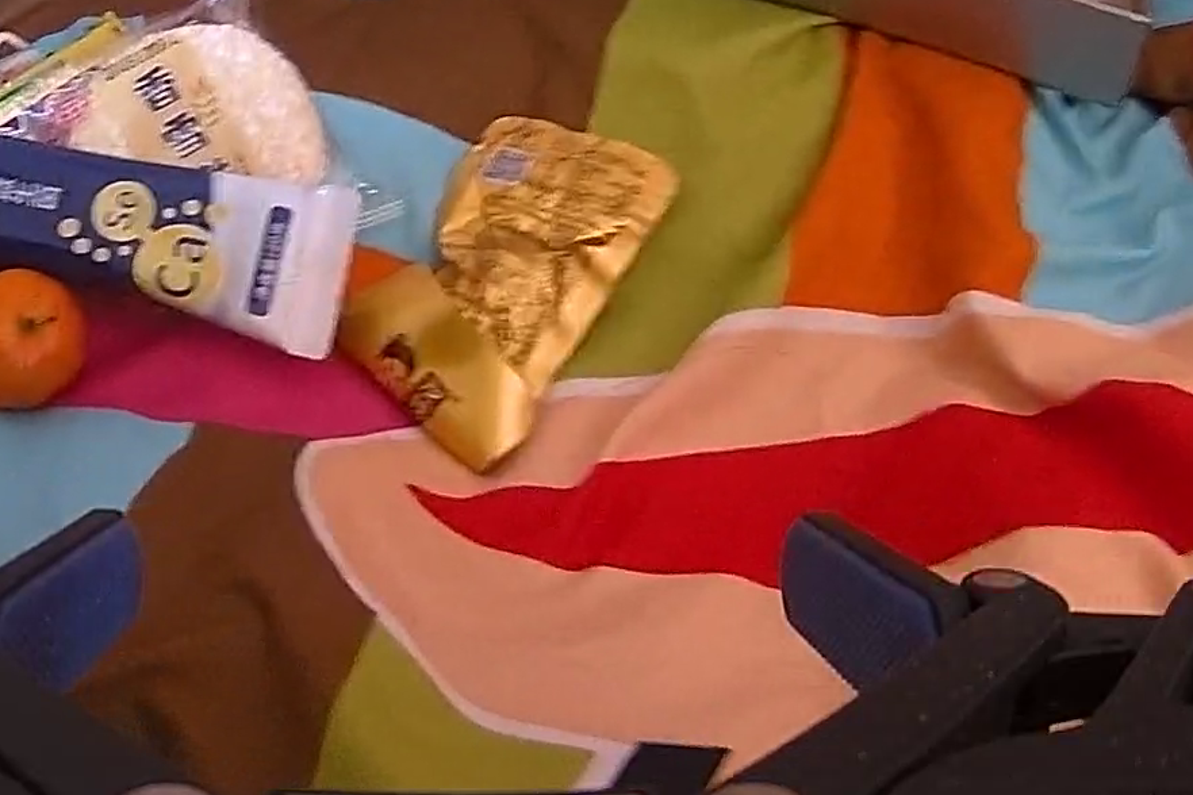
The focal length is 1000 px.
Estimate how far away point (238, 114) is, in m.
0.277
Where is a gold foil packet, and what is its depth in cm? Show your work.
Location: (545, 214)
Endpoints: (439, 234), (590, 329)
Apparent span = sqrt((590 - 439)**2 + (329 - 234)**2) = 178 px
Actual span ~ 5.2 cm
Depth = focal length * actual span / apparent span = 1000 * 5.2 / 178 = 29.2 cm
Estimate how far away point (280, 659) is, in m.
0.176
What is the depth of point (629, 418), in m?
0.244
